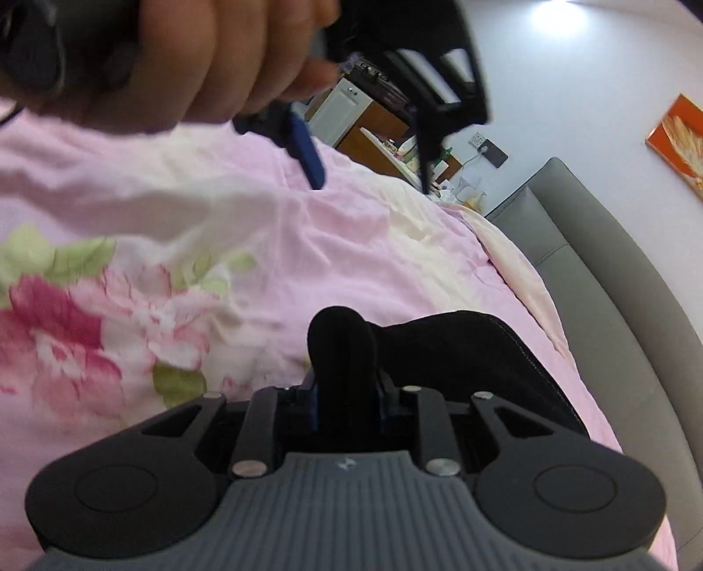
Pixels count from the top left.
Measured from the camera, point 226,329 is 0.18 metres away.
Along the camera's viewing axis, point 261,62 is 0.09 metres out.
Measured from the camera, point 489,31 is 1.40 metres away.
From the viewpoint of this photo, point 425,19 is 0.11 metres away.
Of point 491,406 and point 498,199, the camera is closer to point 491,406.
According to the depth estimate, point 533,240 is 1.07 metres from the camera.
